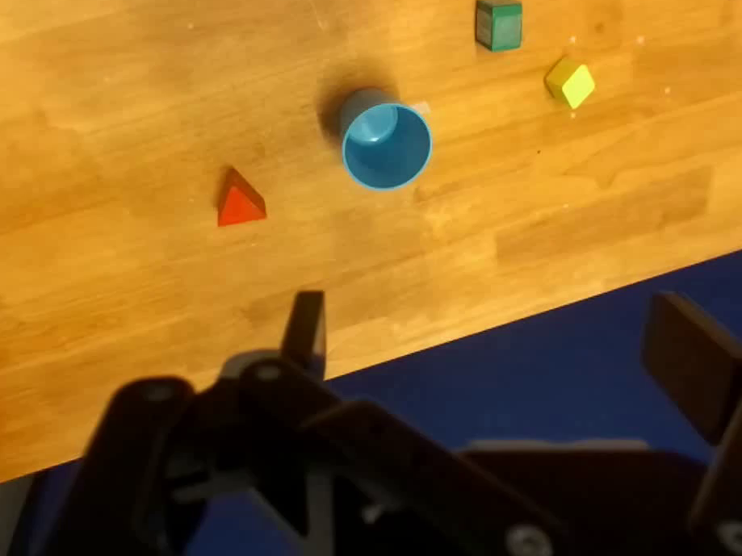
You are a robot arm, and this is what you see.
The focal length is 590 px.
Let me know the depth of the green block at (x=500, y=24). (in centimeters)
51.3 cm
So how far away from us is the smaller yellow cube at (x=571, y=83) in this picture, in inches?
22.3 in
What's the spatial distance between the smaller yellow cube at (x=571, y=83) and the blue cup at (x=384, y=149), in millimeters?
189 mm
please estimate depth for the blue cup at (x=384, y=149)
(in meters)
0.576 m
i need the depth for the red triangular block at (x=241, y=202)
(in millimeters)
547 mm
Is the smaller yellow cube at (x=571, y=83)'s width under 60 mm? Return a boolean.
True
